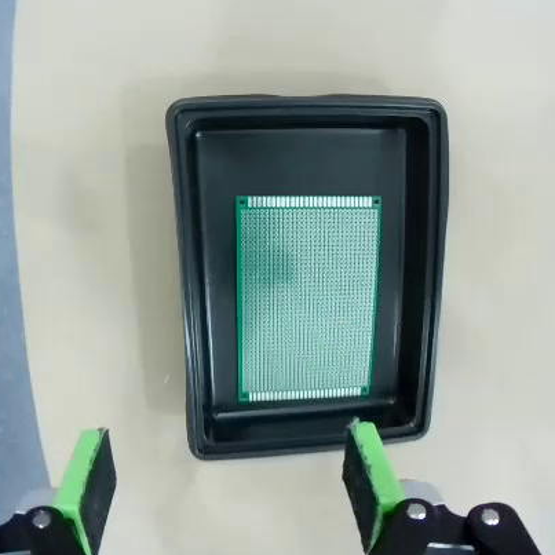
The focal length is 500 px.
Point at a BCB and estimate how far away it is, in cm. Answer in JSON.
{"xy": [310, 299], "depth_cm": 27.5}
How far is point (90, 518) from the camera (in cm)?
11.3
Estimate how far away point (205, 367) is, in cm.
27.3
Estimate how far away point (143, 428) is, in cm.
29.6
